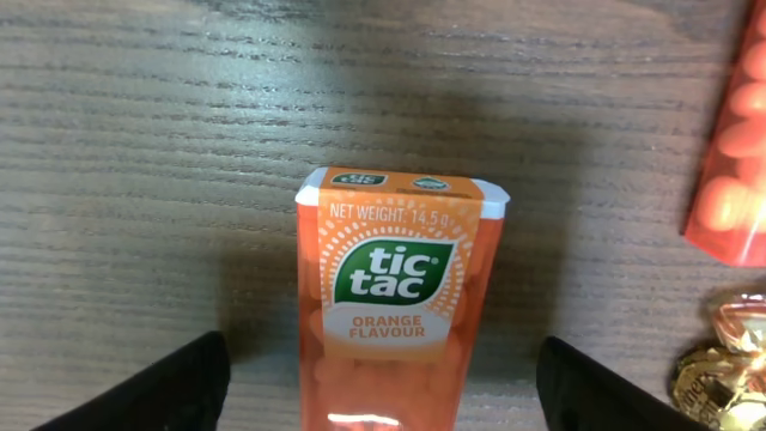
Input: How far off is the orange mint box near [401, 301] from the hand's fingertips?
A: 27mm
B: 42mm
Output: A: 27mm
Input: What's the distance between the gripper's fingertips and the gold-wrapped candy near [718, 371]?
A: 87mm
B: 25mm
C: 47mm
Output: A: 87mm
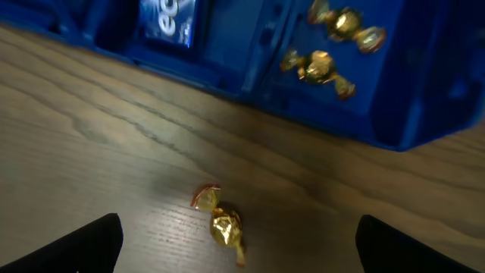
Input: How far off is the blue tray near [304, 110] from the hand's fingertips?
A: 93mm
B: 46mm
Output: A: 93mm
